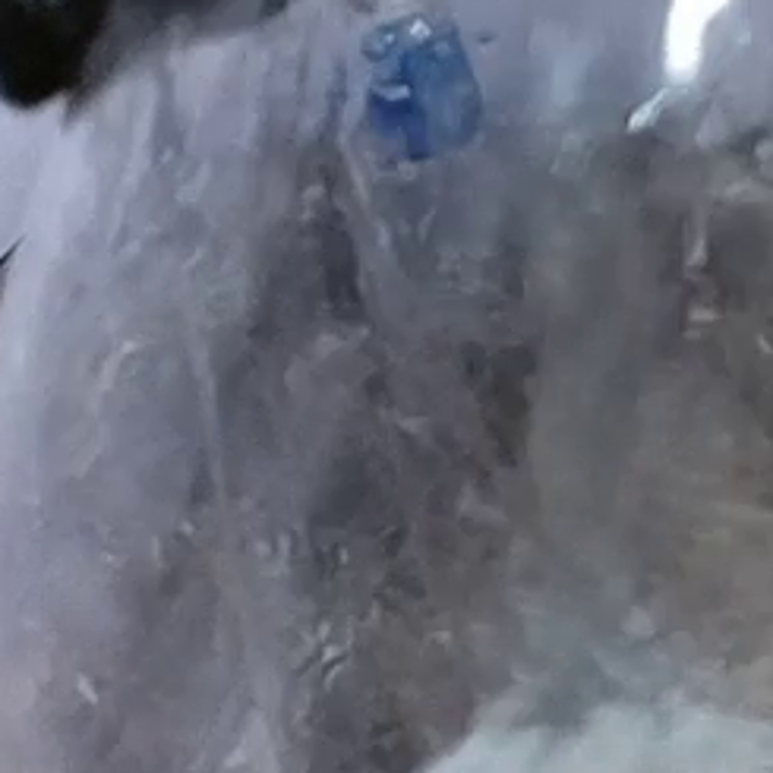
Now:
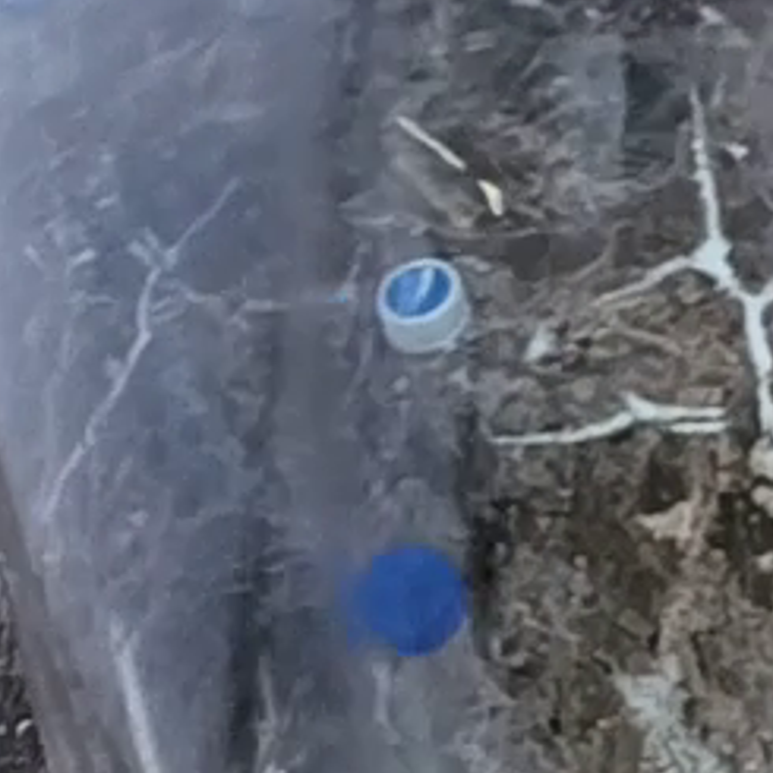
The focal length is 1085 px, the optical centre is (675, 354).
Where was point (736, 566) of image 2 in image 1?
out of view
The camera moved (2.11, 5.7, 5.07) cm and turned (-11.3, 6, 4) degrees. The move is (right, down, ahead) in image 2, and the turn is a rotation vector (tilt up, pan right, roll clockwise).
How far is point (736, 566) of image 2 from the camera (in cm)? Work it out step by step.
Same point in image 1: out of view, so can't triangulate
Estimated depth ≈ 28.9 cm
